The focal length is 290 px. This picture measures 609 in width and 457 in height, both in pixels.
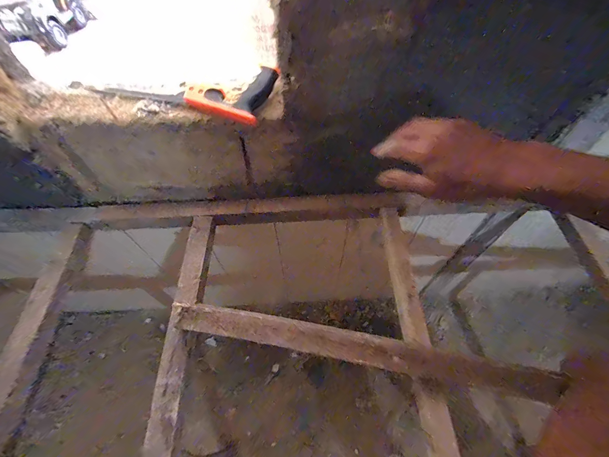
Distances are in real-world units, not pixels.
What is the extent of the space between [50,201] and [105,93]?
0.923 feet

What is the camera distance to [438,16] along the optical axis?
1.336 feet

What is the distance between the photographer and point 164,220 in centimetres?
67.0

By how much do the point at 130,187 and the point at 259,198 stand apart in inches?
11.67

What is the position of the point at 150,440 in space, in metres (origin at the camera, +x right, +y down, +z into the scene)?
(-0.228, 0.313, 0.428)

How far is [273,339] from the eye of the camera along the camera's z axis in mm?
463

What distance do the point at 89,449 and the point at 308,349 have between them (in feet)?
1.443

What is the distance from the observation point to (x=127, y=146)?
602mm

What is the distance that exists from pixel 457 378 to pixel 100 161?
0.804 metres

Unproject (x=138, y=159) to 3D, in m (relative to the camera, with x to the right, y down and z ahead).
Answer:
(-0.358, -0.148, 0.625)

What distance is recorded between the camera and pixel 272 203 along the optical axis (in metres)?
0.677

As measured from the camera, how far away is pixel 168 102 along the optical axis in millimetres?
545

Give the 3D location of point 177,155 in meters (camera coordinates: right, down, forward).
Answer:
(-0.274, -0.159, 0.626)

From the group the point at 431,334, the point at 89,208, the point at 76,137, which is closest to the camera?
the point at 431,334

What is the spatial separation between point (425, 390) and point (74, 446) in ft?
1.986

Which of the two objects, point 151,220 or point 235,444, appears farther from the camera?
point 151,220

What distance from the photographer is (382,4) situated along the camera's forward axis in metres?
0.400

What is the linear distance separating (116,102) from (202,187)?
223mm

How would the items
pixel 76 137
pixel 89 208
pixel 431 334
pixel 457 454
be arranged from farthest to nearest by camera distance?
pixel 89 208 → pixel 76 137 → pixel 431 334 → pixel 457 454

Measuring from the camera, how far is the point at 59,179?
624 millimetres

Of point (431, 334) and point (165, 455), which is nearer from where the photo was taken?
point (165, 455)

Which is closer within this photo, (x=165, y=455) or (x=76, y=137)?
(x=165, y=455)

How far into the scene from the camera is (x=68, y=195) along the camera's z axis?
0.646 metres
